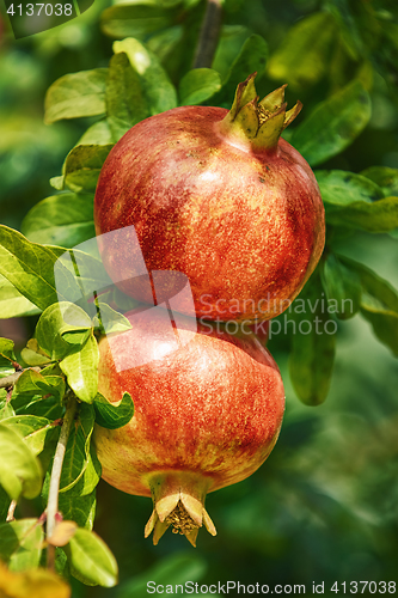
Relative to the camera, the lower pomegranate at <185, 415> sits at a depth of 29.6 centimeters.
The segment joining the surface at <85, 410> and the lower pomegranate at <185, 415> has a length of 3.7 centimeters.
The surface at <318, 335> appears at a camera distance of 43.9 centimeters.
